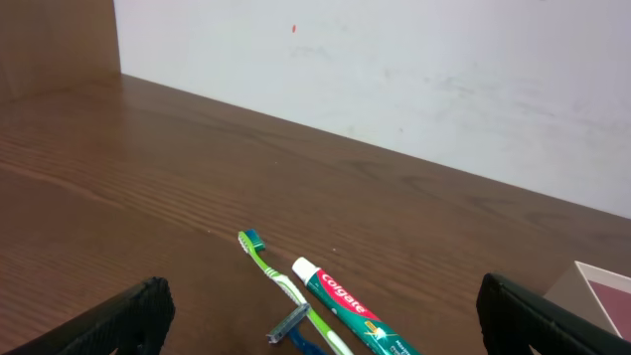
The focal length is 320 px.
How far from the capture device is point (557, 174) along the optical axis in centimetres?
56.8

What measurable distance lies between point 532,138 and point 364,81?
12.05 inches

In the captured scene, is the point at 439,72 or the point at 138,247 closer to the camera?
the point at 138,247

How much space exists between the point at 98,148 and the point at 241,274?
28.9 centimetres

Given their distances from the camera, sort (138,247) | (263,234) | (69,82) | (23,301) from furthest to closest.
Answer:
1. (69,82)
2. (263,234)
3. (138,247)
4. (23,301)

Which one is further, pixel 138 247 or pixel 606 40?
pixel 606 40

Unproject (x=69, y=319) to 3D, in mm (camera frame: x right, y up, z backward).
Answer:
(-184, -106, -239)

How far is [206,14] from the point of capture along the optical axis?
57.8 cm

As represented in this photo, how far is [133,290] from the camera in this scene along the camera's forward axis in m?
0.079

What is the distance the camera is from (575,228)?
50.7 cm

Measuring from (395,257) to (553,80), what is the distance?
398 millimetres

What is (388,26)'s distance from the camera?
520 millimetres

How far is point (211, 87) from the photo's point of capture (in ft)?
2.109

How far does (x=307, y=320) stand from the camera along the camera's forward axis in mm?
271

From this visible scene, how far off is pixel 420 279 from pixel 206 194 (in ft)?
0.877

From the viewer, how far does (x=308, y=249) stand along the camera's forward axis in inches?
13.81

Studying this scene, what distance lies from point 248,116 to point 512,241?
481mm

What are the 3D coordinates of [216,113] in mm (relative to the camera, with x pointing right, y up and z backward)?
(-185, 118, -600)

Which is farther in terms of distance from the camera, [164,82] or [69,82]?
[164,82]

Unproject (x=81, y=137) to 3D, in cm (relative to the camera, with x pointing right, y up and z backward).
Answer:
(-32.7, 5.6, -44.9)

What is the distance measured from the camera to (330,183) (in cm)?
47.4

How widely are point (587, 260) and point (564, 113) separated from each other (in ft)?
0.771

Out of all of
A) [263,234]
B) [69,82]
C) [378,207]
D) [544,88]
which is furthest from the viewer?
[69,82]
